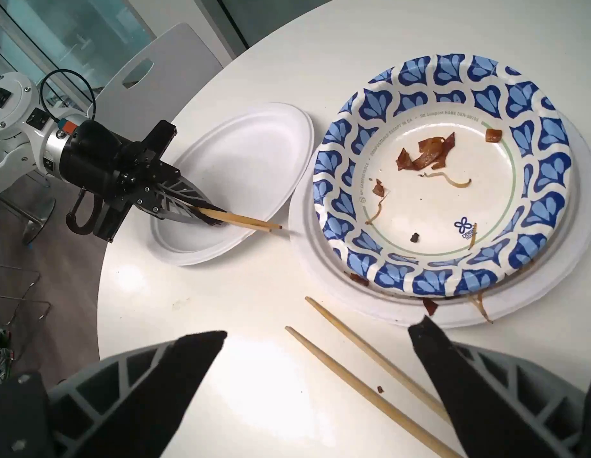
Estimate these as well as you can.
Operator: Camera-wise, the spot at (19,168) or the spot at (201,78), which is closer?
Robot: spot at (19,168)
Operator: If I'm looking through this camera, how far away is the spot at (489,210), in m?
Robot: 0.216
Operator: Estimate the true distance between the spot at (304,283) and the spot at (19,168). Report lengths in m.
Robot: 0.347
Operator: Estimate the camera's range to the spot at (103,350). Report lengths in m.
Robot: 0.351
